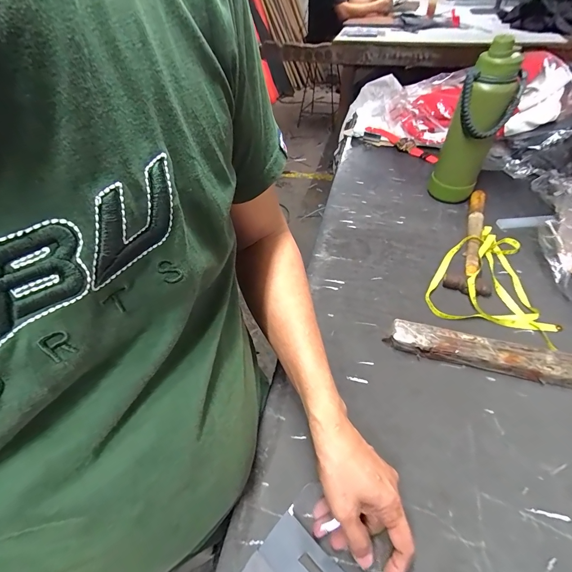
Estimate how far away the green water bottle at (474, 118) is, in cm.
63.5
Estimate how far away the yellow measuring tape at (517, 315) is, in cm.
55.8
